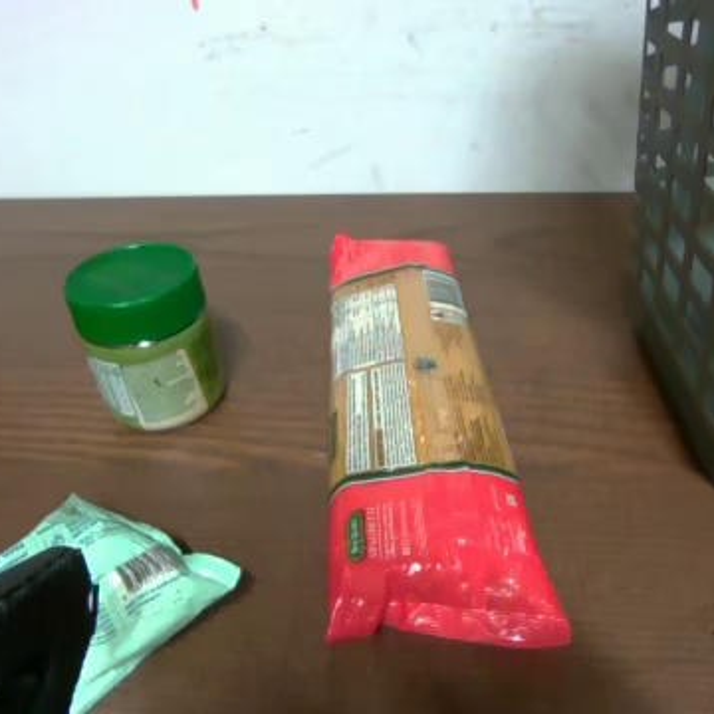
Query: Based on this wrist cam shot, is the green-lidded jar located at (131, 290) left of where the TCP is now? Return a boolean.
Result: true
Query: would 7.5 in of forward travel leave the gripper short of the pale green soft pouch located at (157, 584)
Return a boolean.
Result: false
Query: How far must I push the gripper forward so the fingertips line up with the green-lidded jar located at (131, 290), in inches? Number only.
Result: 9.0
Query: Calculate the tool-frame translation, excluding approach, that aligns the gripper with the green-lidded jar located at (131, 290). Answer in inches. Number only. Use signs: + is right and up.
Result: (-5.2, -1.5)
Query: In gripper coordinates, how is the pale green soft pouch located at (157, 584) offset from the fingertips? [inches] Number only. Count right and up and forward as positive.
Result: (-3.6, -4.3, 4.2)
